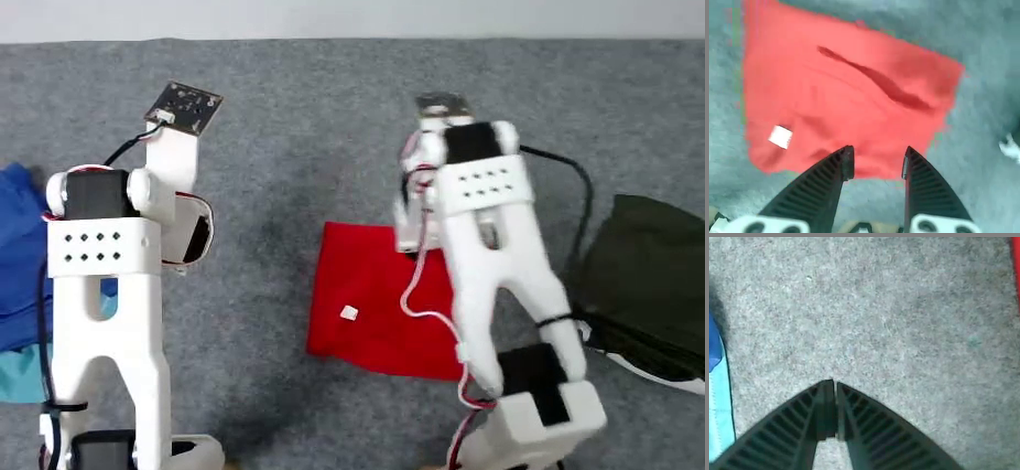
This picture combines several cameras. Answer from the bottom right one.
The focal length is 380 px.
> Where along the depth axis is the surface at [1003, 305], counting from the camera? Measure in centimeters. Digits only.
19
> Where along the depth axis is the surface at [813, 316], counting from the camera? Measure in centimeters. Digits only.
19
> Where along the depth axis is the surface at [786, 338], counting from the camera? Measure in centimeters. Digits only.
19
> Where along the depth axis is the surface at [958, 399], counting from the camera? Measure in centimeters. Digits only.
20
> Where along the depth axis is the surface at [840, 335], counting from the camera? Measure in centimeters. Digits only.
19
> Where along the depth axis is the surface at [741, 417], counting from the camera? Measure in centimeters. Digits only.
20
